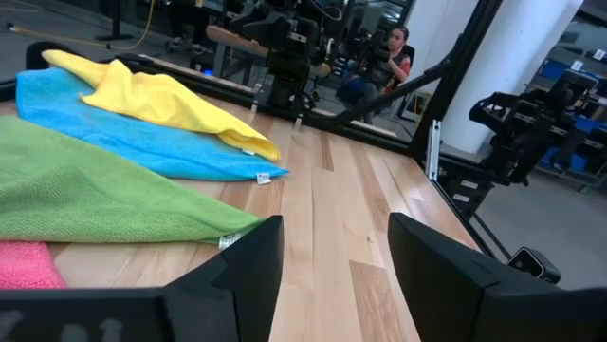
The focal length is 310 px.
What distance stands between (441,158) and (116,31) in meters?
4.95

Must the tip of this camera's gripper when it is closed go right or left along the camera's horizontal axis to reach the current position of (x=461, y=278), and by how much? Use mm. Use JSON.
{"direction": "right", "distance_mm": 22}

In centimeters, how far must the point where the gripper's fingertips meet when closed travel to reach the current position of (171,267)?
21.4

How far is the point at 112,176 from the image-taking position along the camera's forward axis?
1.098ft

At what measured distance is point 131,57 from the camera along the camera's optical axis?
2.321 feet

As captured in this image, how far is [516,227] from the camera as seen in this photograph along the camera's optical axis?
2.70 m

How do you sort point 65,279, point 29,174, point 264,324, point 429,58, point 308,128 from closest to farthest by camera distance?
point 264,324 < point 65,279 < point 29,174 < point 308,128 < point 429,58

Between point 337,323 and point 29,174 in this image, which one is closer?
point 337,323

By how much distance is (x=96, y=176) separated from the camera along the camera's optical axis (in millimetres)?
326

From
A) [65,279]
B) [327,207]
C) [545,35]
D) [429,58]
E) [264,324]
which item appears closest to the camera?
[264,324]

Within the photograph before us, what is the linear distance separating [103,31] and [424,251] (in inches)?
211.15

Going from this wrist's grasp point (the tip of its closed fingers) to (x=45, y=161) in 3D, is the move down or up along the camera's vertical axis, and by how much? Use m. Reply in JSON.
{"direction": "up", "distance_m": 0.032}

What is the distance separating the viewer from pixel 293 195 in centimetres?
44.1

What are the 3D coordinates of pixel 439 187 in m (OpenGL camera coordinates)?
(0.284, -0.029, -0.653)

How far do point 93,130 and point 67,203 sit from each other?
17.9 centimetres

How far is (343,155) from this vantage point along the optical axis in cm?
64.4

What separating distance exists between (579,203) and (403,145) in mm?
4663

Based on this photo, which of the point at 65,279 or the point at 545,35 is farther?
the point at 545,35

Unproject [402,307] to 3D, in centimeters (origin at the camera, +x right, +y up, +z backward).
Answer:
(9.9, -13.7, -31.3)

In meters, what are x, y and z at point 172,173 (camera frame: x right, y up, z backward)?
(-0.169, 0.001, -0.385)

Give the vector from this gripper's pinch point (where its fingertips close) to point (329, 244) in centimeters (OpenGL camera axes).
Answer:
(1.8, -6.5, -25.8)

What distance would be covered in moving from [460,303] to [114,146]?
1.431 feet

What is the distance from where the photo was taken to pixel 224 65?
2008 millimetres

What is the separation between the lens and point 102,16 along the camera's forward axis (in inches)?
190.94

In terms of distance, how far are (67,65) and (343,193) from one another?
0.52m

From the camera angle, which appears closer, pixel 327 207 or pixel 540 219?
pixel 327 207

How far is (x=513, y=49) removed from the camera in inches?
151.65
